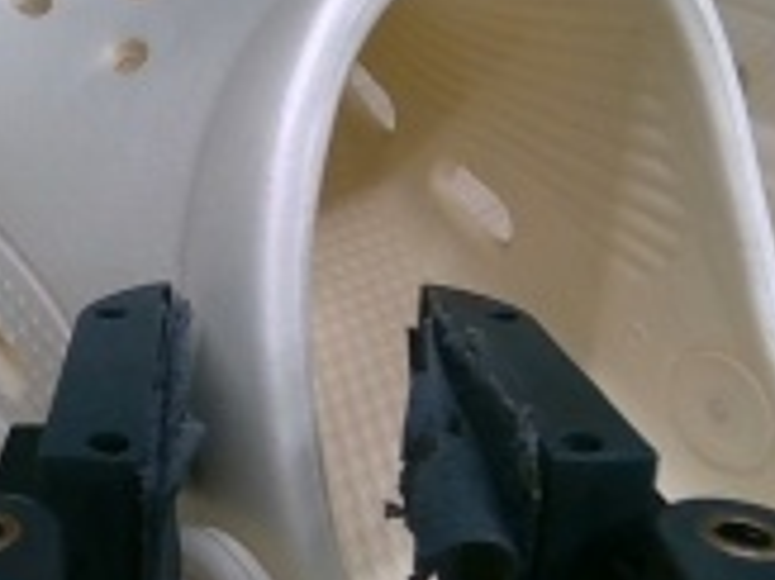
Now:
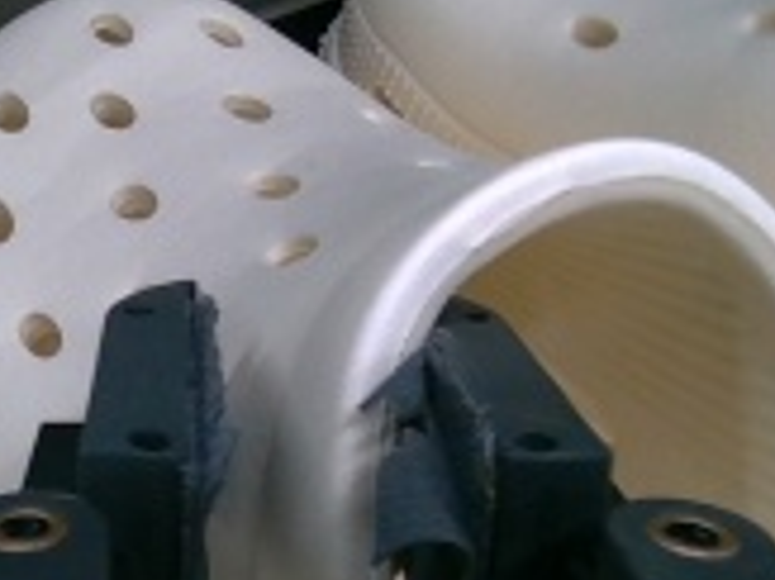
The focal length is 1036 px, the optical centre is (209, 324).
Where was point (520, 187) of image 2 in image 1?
out of view
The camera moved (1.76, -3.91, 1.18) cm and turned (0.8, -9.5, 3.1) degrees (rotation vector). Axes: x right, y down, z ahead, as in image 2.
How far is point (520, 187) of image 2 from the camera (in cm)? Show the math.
Same point in image 1: out of view, so can't triangulate
Estimated depth ~ 9.0 cm
